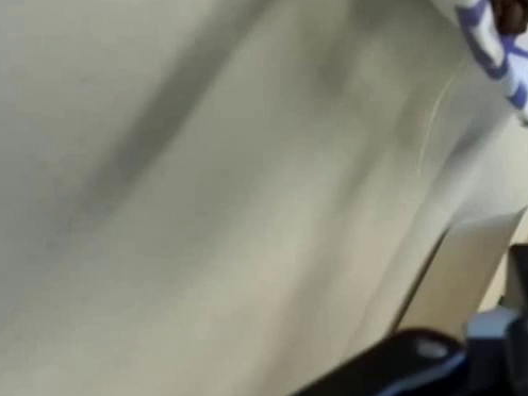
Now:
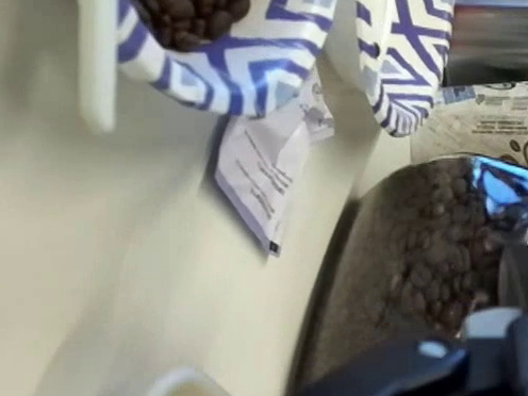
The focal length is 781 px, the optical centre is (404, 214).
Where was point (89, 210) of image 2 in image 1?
hidden
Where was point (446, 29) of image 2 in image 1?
out of view
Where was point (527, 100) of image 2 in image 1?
out of view
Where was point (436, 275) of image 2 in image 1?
out of view
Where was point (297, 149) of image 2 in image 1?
out of view
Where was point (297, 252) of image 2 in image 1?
out of view
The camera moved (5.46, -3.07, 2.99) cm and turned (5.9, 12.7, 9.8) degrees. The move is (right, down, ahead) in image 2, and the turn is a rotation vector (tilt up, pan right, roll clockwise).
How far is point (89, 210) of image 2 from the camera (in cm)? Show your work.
In image 1: hidden, so can't triangulate
Estimated depth ≈ 22.1 cm
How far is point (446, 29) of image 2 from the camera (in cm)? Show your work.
In image 1: out of view, so can't triangulate
Estimated depth ≈ 43.8 cm
